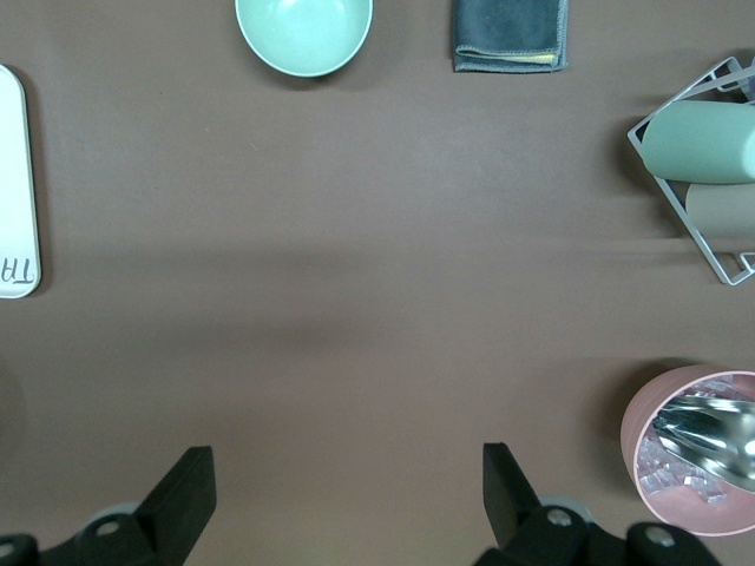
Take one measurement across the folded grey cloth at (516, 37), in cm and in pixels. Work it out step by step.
True span ≈ 12.4 cm
Edges: (452, 37), (566, 37)
Span in pixels = 566 - 452 = 114 px
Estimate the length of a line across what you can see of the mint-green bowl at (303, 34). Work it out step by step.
True span ≈ 12.4 cm
Edges: (244, 38), (366, 38)
Span in pixels = 366 - 244 = 122 px
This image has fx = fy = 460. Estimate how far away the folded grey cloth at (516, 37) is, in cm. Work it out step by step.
Depth = focal length * true span / span in pixels = 460 * 12.4 / 114 = 50.0 cm
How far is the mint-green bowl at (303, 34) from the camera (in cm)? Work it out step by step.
Depth = focal length * true span / span in pixels = 460 * 12.4 / 122 = 46.8 cm
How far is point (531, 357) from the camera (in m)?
0.569
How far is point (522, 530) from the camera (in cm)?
10.3
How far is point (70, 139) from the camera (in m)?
0.519
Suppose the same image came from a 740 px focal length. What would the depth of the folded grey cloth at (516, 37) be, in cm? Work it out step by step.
Depth = focal length * true span / span in pixels = 740 * 12.4 / 114 = 80.5 cm
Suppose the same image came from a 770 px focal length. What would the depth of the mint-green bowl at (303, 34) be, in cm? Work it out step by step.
Depth = focal length * true span / span in pixels = 770 * 12.4 / 122 = 78.3 cm
